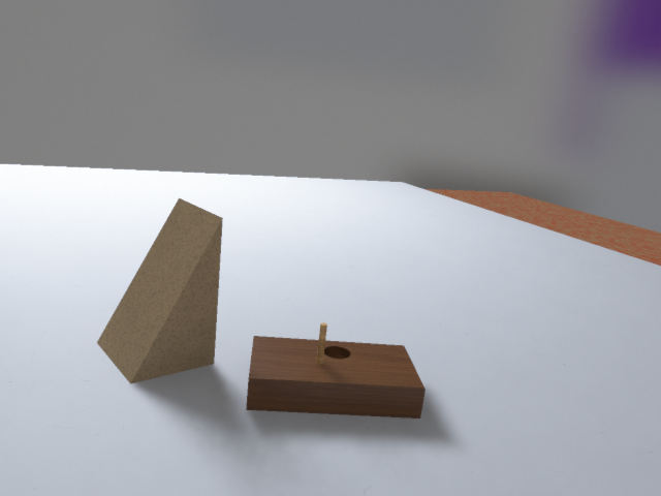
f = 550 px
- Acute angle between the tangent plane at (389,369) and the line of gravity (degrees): 90
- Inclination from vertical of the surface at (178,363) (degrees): 0
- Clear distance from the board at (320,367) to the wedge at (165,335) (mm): 23
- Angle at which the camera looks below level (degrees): 15
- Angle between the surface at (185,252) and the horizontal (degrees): 61
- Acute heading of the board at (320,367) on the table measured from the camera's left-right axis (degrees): 5
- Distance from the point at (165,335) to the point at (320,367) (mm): 92
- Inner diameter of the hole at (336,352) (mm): 18
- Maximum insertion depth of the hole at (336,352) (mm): 5
